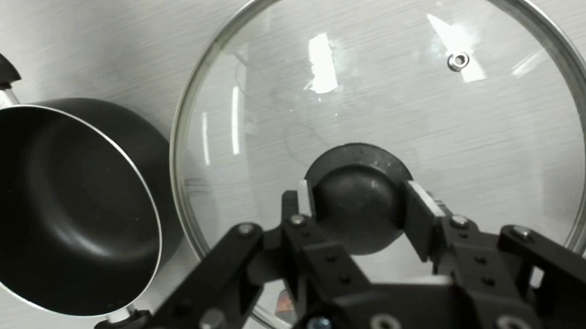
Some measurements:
From the lens, point (305, 149) is about 40.3 cm away.
The estimated depth of point (426, 254) from the camera is 13.9 cm.
Between point (382, 82) and point (299, 246), the one that lies farther from the camera is point (382, 82).
Comparing how far point (404, 278) and point (435, 62) are from the camera, the nearer is point (435, 62).
The picture puts point (161, 103) at a depth of 41.1 cm.
